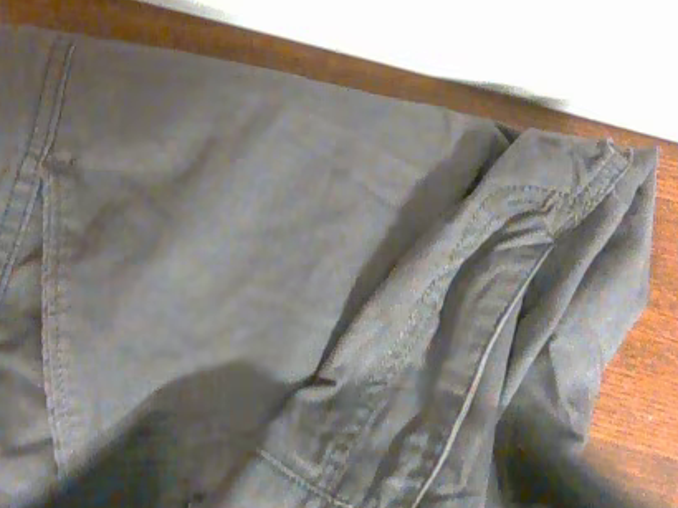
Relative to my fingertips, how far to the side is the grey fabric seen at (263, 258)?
Left by 3.0 centimetres.
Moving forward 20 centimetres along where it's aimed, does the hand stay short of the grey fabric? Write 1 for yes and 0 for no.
0
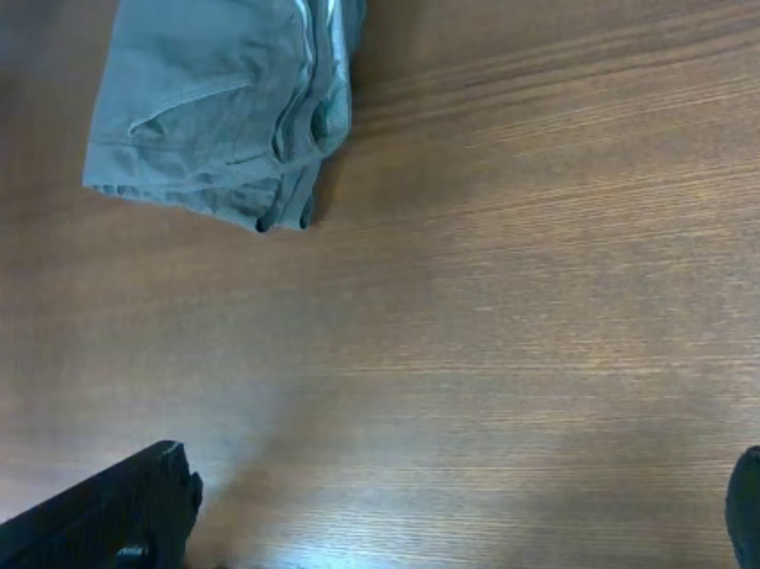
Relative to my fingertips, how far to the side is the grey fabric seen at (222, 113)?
Left by 18.5 centimetres.
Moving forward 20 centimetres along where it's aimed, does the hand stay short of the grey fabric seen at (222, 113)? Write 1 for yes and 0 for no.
1
